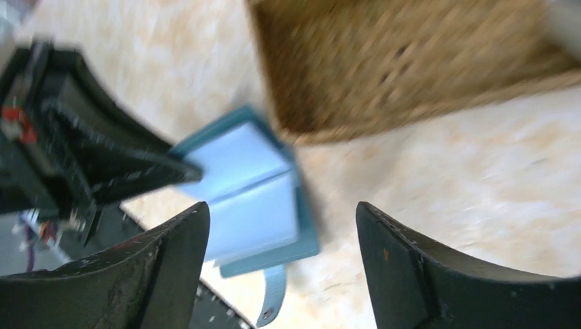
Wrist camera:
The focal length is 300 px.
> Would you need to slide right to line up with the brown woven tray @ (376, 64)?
Yes.
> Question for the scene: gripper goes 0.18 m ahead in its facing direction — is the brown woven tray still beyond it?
No.
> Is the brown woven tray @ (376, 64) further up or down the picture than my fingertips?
Up.
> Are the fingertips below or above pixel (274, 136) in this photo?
Below.
